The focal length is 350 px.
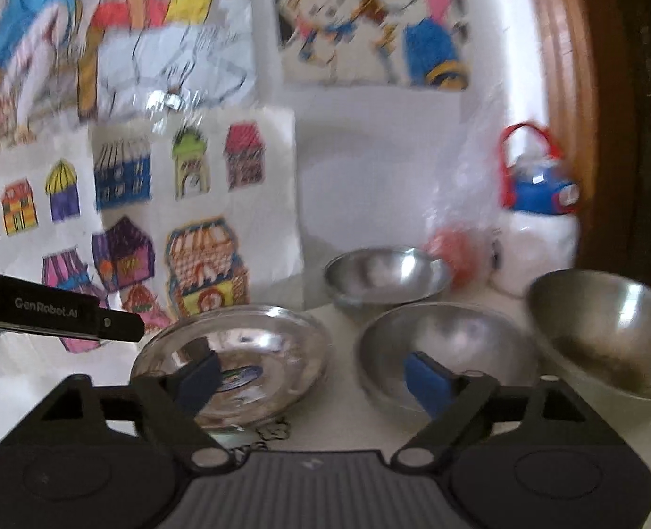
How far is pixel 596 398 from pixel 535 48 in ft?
1.474

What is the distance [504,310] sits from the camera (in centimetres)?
34.7

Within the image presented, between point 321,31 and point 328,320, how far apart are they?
307 mm

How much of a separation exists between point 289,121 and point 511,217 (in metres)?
0.254

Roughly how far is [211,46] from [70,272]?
259 mm

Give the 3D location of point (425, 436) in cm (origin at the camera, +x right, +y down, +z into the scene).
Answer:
(2.0, 3.4, 6.2)

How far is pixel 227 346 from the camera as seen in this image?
1.007ft

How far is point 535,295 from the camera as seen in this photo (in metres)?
0.245

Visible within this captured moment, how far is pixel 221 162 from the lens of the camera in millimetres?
313

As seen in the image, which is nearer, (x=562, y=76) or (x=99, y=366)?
(x=99, y=366)

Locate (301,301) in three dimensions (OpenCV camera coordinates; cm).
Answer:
(-2.7, 4.1, 38.4)

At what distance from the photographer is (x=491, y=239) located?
0.359 m

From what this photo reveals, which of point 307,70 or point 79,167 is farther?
point 307,70

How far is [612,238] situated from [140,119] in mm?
648

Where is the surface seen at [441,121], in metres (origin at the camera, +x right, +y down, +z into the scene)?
(0.147, -0.179, 0.395)

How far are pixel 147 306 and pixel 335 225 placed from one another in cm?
21.8

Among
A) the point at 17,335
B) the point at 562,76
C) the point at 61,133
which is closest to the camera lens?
the point at 61,133

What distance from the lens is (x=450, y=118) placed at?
0.399 m

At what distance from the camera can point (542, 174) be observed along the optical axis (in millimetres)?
322

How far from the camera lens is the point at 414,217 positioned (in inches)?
16.54

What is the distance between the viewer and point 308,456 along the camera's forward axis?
56 mm

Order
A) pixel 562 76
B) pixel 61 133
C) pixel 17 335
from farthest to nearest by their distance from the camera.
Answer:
pixel 562 76
pixel 17 335
pixel 61 133
